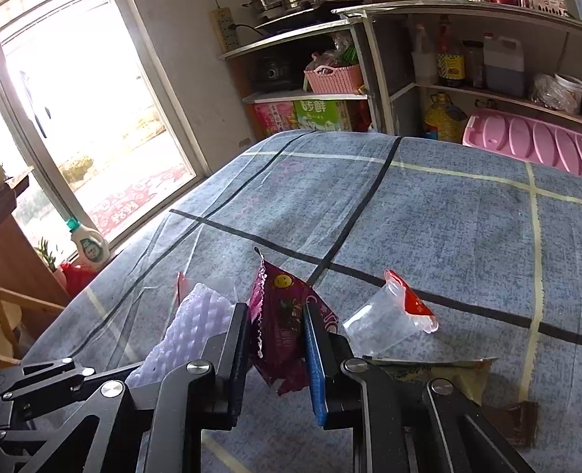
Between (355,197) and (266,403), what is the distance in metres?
0.203

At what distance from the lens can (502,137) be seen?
635mm

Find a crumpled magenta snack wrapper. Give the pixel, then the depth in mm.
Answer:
(282, 328), 107 mm

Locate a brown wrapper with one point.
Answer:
(511, 425)

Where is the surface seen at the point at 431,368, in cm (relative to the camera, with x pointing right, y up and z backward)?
(7.2, -6.5, -11.9)

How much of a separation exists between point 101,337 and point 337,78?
0.961 meters

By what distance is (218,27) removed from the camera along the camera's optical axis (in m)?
1.013

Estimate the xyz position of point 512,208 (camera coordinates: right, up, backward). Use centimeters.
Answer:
(20.4, 2.6, -20.2)

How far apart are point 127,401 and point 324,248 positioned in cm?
19.6

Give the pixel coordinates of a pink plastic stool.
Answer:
[538, 149]

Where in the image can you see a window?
(66, 115)

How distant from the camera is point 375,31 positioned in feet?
2.295

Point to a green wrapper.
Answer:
(432, 374)

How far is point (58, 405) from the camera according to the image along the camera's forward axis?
0.348ft

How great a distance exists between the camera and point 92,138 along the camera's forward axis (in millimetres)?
1028

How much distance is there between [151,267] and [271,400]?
0.643 feet

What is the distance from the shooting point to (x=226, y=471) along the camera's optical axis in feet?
0.391

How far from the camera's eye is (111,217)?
119.0cm

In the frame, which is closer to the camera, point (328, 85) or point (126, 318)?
point (126, 318)

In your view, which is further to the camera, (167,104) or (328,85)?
(167,104)

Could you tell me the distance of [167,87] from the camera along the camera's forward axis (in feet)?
3.442

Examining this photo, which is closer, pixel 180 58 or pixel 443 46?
pixel 443 46
